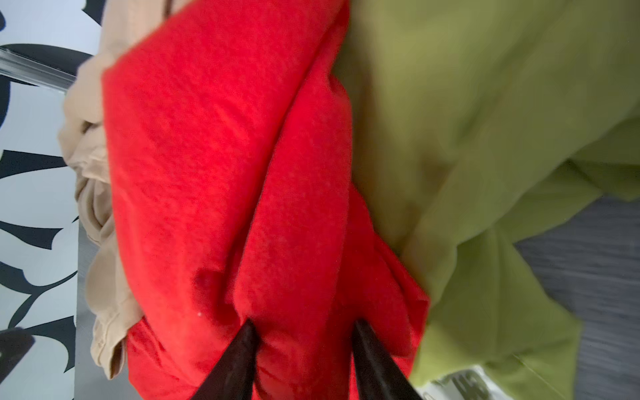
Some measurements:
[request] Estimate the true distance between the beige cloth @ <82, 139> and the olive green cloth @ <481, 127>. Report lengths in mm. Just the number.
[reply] 257
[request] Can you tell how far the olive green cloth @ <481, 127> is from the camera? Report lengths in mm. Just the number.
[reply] 66
